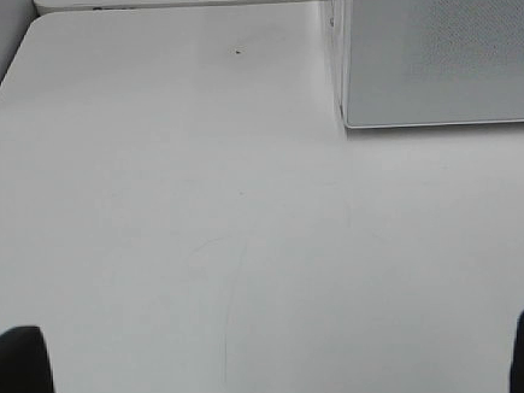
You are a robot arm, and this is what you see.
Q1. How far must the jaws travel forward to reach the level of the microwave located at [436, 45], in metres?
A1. Approx. 0.387 metres.

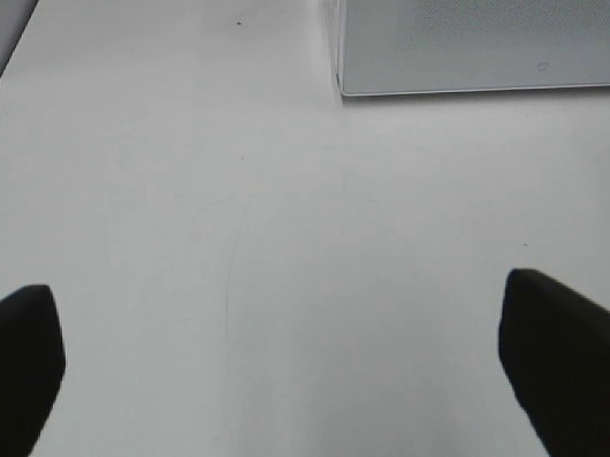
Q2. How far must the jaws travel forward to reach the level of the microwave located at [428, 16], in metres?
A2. Approx. 0.387 metres.

